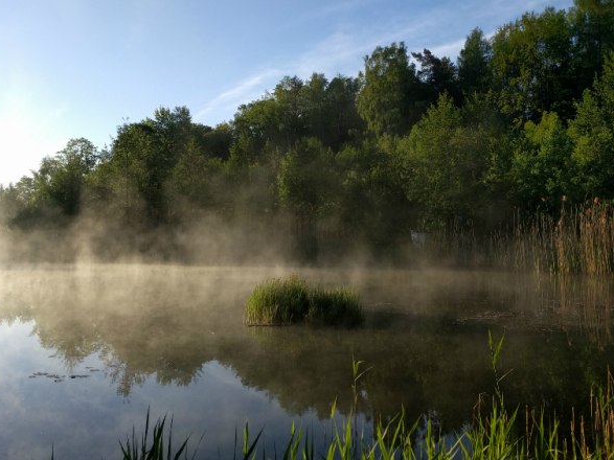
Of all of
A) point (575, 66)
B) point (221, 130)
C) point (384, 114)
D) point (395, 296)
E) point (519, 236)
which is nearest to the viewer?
point (395, 296)

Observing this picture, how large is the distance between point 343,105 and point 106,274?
41.9m

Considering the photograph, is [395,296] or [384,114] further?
[384,114]

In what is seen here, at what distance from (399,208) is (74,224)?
20.7 meters

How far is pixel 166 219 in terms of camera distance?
30720 mm

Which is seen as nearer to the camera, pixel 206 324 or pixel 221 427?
pixel 221 427

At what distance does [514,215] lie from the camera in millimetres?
23004

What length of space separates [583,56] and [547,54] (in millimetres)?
2992

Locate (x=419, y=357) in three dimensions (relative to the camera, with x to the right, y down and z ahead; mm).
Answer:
(1702, 1916, 7874)

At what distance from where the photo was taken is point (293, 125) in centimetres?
5573

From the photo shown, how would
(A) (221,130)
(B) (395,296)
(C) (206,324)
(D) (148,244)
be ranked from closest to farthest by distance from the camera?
(C) (206,324) → (B) (395,296) → (D) (148,244) → (A) (221,130)

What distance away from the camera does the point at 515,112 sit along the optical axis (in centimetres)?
4075

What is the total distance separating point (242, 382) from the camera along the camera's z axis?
6986 mm

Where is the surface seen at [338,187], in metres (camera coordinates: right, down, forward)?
(1.58, -2.14, 26.31)

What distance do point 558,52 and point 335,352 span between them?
40.3 metres

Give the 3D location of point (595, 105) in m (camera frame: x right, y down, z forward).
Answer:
(12.40, -5.37, 22.56)

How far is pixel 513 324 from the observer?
9818 millimetres

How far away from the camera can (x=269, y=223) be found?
27.5 meters

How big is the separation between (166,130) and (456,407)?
48452 millimetres

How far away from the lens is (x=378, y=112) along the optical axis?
1909 inches

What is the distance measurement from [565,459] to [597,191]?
20.2 meters

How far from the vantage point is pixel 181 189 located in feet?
97.7

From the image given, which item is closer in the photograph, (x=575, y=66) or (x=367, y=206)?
(x=367, y=206)
